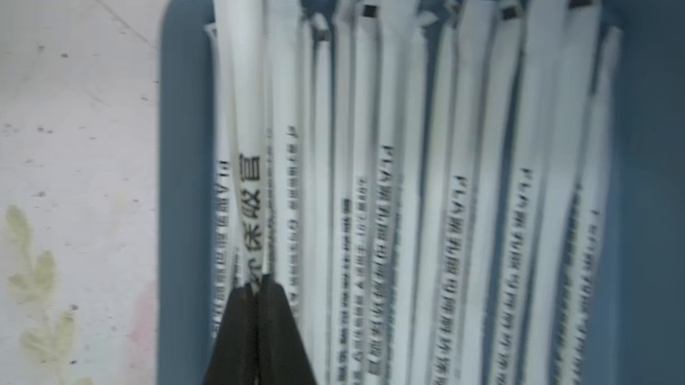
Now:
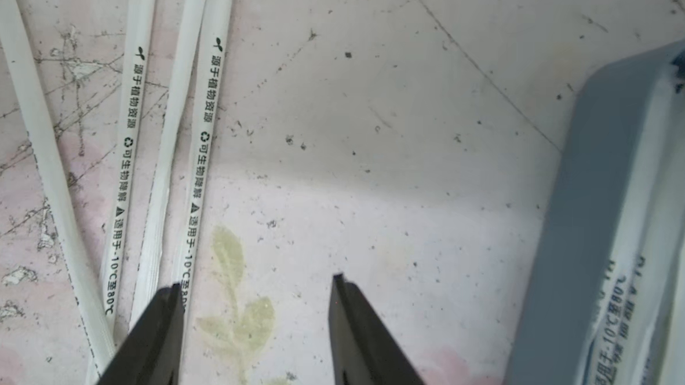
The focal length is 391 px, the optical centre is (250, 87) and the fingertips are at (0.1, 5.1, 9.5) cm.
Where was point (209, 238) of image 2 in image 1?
[5, 216]
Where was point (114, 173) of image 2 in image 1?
out of view
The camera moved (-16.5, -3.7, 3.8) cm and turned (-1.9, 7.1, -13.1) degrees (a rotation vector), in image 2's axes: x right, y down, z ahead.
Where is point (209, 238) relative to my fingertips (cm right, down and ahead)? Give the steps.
Match in image 1: (5, 216)
Lens distortion: small
Corrected for the turn = (5, 216) rotated by (1.9, -7.1, 13.1) degrees = (-90, 144)
Parallax in x = -90 - 209 = -299 px
Pixels from centre = -90 - 250 = -340 px
Depth = (focal length * move right - pixels from centre * move ahead) / parallax = (391 * (-16.5) - (-340) * 3.8) / (-299) = (-6451.5 - (-1292)) / (-299) = -5159.5 / (-299) = 17.3 cm
Right of the camera ≈ -1.8 cm
Down from the camera ≈ 6.2 cm
From the fingertips = (right, down, depth) - fingertips = (-1.8, 6.2, 17.3) - (0.1, 5.1, 9.5) = (-1.9, 1.1, 7.8) cm
Between the fingers? no
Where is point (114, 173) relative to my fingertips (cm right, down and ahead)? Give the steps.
Match in image 1: out of view, so can't triangulate
Depth by eye ≈ 18.0 cm
Right of the camera ≈ -6.3 cm
Down from the camera ≈ 3.7 cm
From the fingertips = (right, down, depth) - fingertips = (-6.3, 3.7, 18.0) - (0.1, 5.1, 9.5) = (-6.4, -1.4, 8.5) cm
Between the fingers? no
